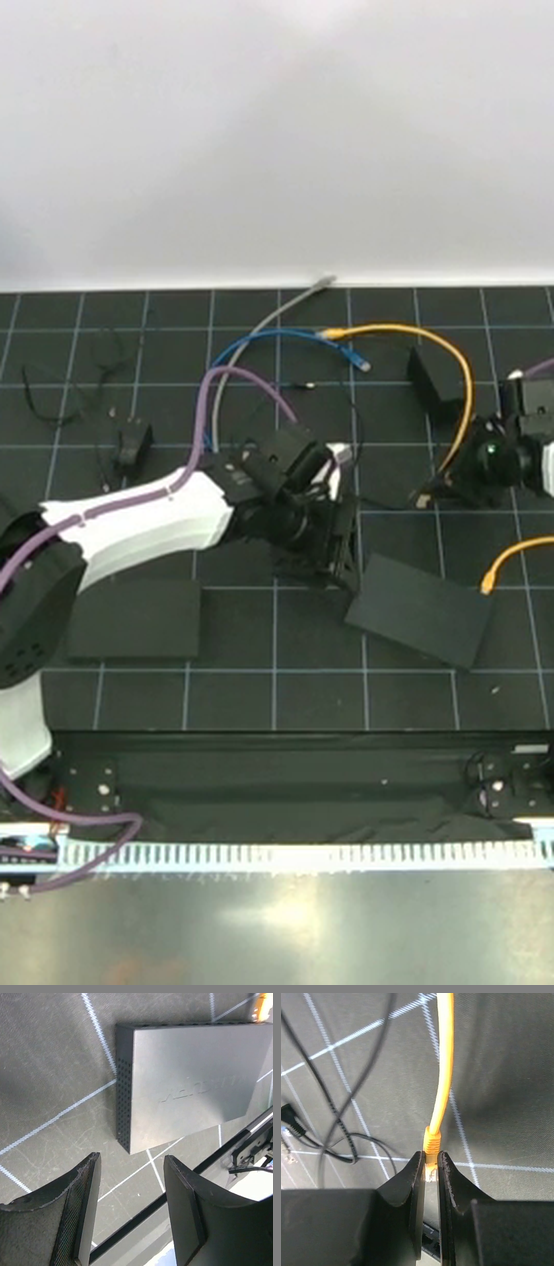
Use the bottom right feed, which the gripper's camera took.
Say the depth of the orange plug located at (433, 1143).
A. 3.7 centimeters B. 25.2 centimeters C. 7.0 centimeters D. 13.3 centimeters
D
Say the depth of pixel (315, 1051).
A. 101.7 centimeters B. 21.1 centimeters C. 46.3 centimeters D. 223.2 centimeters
B
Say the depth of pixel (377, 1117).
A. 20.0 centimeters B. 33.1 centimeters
A
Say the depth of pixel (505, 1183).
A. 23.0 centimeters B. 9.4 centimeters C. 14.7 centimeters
C
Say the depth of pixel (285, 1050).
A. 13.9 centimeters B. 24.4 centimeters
B
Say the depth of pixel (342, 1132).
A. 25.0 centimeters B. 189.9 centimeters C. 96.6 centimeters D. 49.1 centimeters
A
